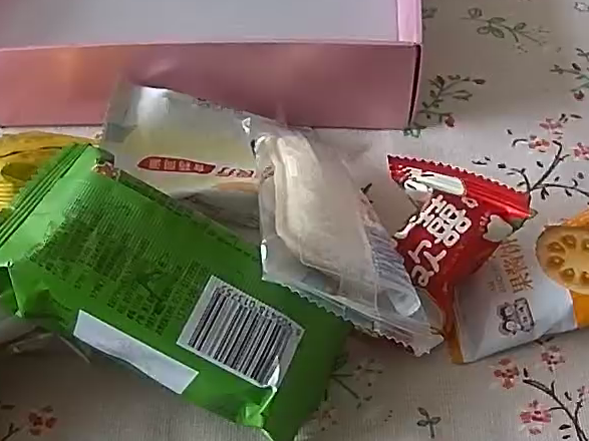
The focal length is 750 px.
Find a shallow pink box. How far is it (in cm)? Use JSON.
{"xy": [161, 72], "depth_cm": 29.0}
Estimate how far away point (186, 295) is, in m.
0.200
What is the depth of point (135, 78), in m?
0.293
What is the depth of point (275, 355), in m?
0.205
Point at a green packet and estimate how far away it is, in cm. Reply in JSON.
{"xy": [151, 287], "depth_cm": 19.8}
